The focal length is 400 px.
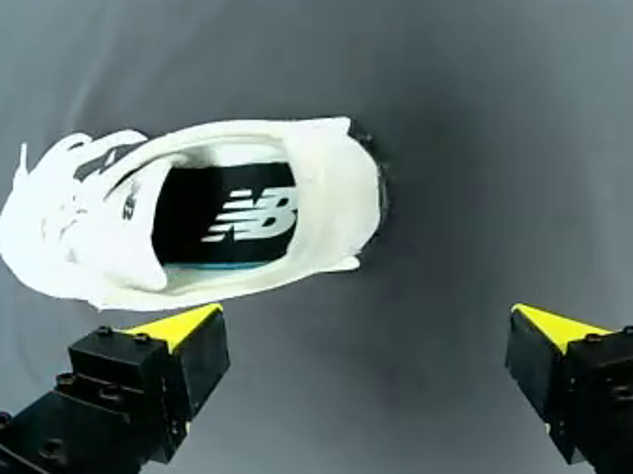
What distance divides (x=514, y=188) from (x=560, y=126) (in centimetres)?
5.5

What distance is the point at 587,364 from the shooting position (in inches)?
2.57

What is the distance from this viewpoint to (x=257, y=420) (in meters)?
0.280

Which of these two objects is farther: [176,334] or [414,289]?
[414,289]

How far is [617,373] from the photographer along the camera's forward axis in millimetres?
62

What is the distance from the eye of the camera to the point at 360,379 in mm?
263

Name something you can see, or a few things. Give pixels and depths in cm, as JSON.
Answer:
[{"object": "white shoe", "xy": [197, 210], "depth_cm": 21.4}]

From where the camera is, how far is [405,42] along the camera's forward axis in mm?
225

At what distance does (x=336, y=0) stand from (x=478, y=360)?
0.265 meters

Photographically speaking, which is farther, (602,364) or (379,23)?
(379,23)

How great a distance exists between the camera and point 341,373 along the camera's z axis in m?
0.264

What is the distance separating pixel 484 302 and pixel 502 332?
0.092 ft

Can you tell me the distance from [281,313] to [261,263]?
0.078 m

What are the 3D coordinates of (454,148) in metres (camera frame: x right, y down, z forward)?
(0.086, -0.054, 0.232)

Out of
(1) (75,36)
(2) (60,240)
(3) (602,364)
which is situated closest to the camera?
(3) (602,364)

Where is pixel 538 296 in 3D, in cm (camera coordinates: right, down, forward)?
(14.9, 4.7, 24.0)

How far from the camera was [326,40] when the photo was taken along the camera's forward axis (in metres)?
0.232

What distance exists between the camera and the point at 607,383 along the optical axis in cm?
6.2
